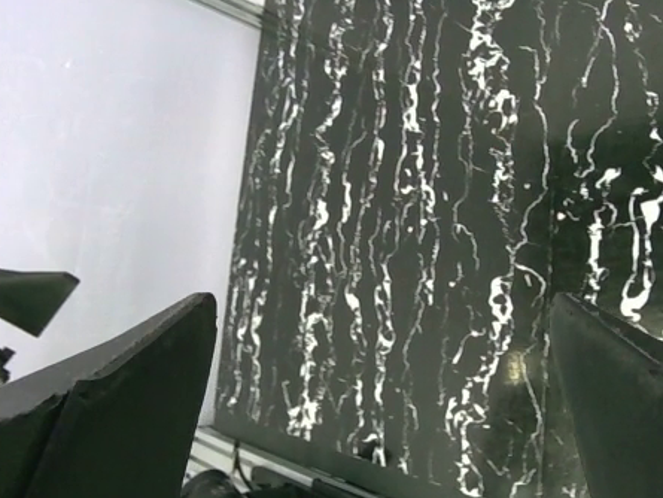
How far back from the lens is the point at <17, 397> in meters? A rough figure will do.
The depth is 0.09 m.
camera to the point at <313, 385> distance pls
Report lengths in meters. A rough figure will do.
0.75 m from the camera.
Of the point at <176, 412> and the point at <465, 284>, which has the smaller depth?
The point at <176, 412> is closer.
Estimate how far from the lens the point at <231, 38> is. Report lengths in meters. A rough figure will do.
It's 1.04 m away.
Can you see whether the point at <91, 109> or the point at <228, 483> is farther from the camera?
The point at <91, 109>, it's more distant.
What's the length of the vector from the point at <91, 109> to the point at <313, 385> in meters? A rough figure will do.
0.53 m or so.
